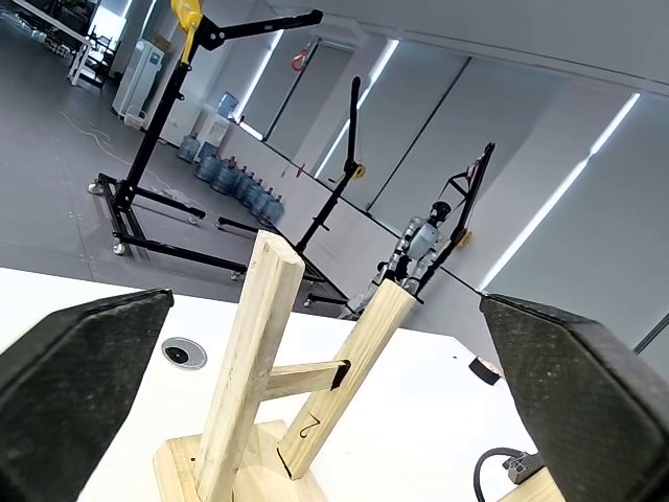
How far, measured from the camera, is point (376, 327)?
264 mm

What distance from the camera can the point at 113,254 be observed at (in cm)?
177.7

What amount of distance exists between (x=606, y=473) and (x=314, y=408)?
247 millimetres

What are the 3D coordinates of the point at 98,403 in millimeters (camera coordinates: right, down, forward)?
(-51, 28, 69)

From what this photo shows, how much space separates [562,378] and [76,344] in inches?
3.82

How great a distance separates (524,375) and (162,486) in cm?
27.4

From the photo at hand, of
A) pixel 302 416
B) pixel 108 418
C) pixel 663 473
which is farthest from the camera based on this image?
pixel 302 416

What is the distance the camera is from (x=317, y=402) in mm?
280

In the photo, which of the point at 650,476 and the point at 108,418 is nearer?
the point at 650,476

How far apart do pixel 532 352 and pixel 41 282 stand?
0.481m

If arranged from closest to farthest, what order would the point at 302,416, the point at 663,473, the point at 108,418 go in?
the point at 663,473 < the point at 108,418 < the point at 302,416

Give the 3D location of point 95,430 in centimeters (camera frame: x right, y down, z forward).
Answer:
(-5.2, 3.4, 7.0)

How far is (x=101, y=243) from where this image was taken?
1811mm

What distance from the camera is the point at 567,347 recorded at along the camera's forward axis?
64 millimetres

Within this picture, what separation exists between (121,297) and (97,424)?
0.093ft

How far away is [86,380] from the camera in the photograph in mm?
65

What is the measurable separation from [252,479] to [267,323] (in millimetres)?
174

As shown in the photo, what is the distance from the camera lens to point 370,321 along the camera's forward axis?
0.267 metres

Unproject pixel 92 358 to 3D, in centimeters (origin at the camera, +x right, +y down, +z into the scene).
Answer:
(-5.0, 1.8, 6.6)

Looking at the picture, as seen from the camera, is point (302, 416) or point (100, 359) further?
point (302, 416)

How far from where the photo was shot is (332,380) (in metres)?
0.261

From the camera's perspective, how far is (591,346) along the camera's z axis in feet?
0.200

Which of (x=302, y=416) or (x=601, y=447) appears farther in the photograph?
(x=302, y=416)
